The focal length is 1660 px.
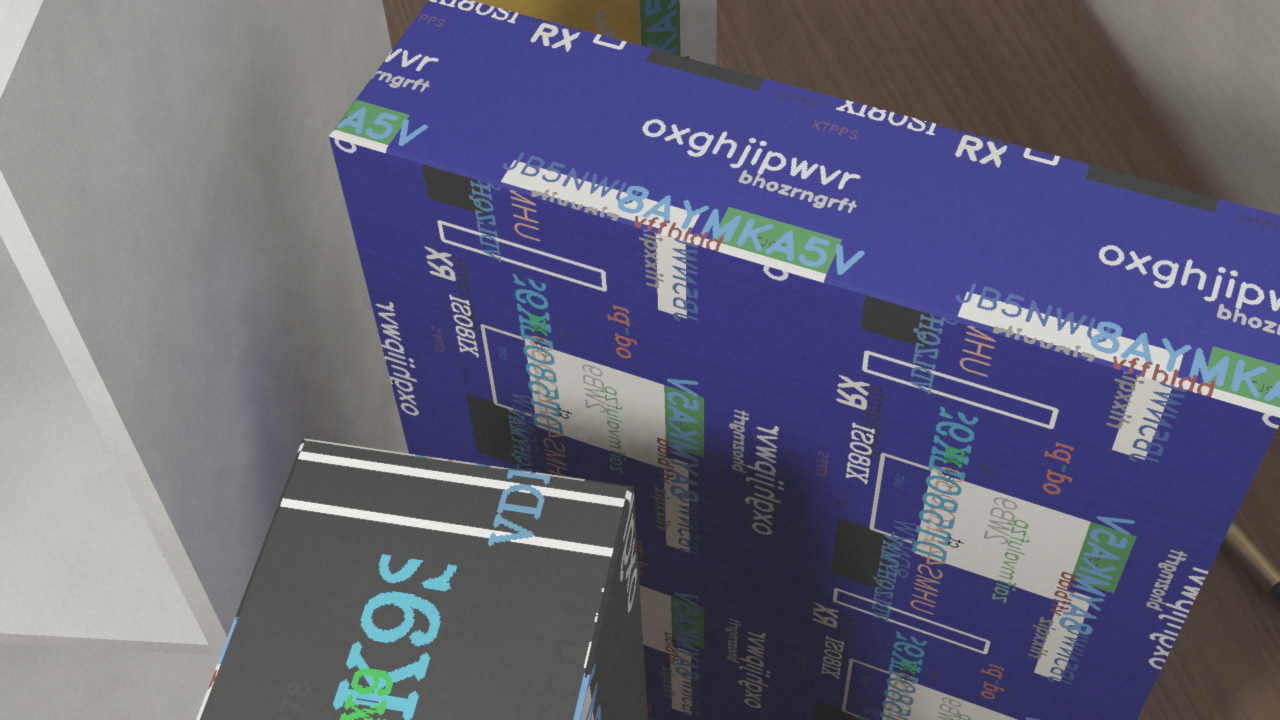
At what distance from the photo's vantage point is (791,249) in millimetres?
336

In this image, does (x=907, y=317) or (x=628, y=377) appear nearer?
(x=907, y=317)

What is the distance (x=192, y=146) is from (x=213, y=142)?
1.3 cm

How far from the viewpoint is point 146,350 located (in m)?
0.325

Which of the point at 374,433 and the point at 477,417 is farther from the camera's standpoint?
the point at 374,433

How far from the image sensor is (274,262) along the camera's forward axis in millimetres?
407

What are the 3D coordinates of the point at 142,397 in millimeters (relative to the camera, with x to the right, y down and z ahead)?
(-97, 7, 324)

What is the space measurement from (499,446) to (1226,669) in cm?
28.3

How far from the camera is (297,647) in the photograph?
0.254 meters

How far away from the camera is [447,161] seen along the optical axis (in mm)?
354

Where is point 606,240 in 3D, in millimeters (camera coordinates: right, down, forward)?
(-7, -25, 350)

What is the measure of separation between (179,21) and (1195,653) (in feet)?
1.331

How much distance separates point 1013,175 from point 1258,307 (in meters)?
0.056

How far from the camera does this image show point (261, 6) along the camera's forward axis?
0.388 metres

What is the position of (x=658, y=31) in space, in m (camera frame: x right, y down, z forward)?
(0.007, -0.121, 0.612)

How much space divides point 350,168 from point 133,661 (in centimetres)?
27.6

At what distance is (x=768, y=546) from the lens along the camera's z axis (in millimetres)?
420

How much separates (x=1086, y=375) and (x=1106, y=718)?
13.4 cm

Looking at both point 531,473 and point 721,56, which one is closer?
point 531,473

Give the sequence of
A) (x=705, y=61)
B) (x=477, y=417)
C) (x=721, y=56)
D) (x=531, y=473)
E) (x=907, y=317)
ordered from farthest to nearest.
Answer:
(x=721, y=56) → (x=705, y=61) → (x=477, y=417) → (x=907, y=317) → (x=531, y=473)

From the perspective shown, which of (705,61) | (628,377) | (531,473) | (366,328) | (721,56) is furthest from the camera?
(721,56)

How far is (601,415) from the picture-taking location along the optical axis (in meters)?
0.404

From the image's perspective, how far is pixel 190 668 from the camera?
0.570m
